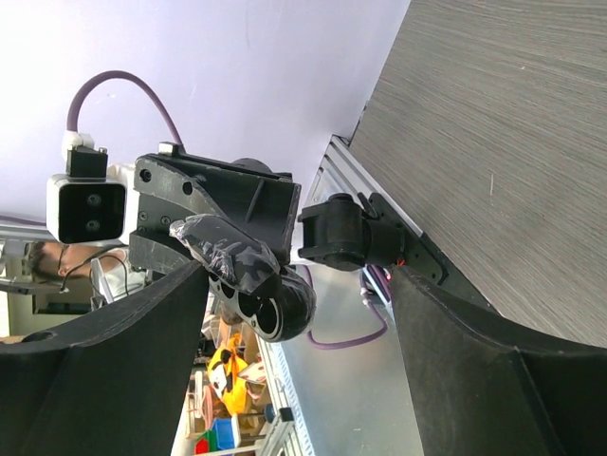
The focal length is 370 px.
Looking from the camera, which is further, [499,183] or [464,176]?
[464,176]

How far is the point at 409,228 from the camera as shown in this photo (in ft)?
1.680

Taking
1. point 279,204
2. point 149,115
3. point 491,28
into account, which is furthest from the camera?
point 149,115

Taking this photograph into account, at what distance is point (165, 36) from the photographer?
0.564 m

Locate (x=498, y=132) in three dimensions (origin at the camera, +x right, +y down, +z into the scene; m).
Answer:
(0.213, -0.104, 0.406)

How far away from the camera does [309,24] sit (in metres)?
0.618

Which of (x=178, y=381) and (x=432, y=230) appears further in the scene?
(x=432, y=230)

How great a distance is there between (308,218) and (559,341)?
40.2cm

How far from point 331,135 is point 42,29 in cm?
49.3

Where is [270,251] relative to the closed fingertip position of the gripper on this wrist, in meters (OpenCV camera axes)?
(-0.011, -0.008, 0.003)

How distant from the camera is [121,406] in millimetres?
79

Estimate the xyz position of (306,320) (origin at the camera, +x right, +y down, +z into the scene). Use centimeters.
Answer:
(0.1, 3.7, 14.7)

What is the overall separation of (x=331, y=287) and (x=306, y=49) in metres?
0.423

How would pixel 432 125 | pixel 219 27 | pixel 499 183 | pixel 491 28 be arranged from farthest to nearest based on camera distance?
1. pixel 219 27
2. pixel 432 125
3. pixel 491 28
4. pixel 499 183

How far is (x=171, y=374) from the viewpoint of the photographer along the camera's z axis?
10.7 centimetres

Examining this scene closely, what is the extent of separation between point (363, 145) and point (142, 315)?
1.960ft

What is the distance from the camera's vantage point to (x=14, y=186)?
0.627m

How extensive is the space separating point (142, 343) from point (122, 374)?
0.034 ft

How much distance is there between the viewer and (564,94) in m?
0.346

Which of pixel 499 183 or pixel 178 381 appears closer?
pixel 178 381

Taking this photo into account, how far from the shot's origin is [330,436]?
24.90 inches

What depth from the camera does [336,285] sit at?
67.6 cm

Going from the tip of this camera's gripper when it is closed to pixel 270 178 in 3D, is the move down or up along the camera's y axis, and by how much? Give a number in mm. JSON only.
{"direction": "up", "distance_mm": 49}

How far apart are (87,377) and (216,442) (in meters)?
2.716

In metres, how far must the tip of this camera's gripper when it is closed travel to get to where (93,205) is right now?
0.163

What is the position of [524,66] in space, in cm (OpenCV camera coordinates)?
(23.1, -16.8, 38.5)

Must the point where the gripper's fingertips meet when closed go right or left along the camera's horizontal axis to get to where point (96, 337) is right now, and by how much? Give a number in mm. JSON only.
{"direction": "left", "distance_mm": 38}
